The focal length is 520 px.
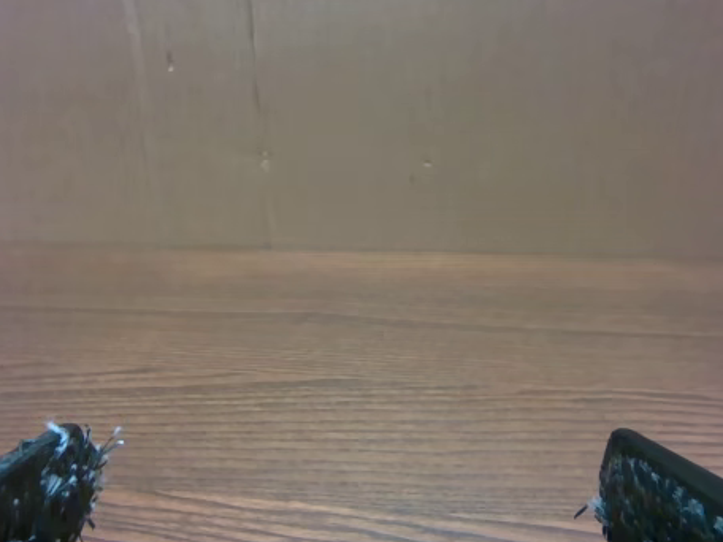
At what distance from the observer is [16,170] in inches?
25.22

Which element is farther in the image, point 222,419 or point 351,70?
point 351,70

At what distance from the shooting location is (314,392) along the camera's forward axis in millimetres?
397

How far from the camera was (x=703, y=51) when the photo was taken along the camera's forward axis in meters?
0.514

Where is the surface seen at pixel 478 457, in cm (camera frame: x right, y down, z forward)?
(7.5, 12.1, 33.5)

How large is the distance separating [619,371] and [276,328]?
0.294 meters

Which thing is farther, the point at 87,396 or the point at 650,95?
the point at 650,95

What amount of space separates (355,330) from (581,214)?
12.21 inches

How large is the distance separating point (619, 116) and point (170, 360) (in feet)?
1.680

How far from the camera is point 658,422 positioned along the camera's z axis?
36.1cm

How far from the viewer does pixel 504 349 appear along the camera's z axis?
44.4 centimetres

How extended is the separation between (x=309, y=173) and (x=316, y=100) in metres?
0.084

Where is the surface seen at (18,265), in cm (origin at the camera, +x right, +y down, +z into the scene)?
(-42.1, -0.7, 62.1)

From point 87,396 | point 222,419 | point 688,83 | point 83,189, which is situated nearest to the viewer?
point 222,419

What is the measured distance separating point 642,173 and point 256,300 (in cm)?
44.4

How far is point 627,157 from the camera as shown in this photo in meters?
0.565

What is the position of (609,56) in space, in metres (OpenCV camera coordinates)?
(0.254, -0.220, 0.525)

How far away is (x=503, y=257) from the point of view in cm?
61.2

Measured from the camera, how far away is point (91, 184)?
0.639 metres

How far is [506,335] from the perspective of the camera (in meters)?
0.464

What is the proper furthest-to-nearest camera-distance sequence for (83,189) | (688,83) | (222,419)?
(83,189), (688,83), (222,419)

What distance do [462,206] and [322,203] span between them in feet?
0.544

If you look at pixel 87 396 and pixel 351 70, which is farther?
pixel 351 70
